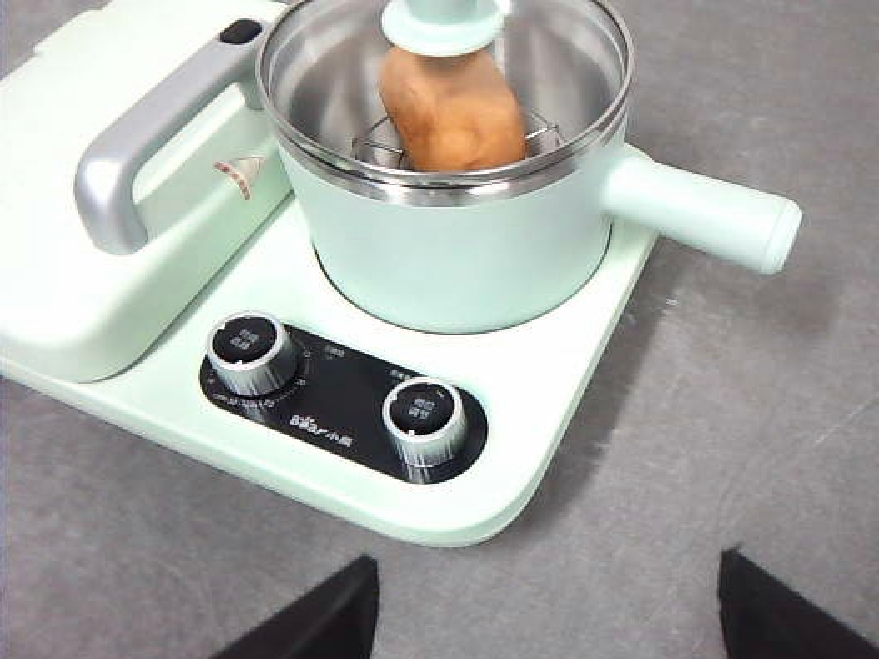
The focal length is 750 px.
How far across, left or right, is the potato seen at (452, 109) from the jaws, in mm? left by 39 millimetres
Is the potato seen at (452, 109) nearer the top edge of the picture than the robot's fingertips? yes
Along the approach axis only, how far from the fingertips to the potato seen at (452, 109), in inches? approx. 9.2 inches
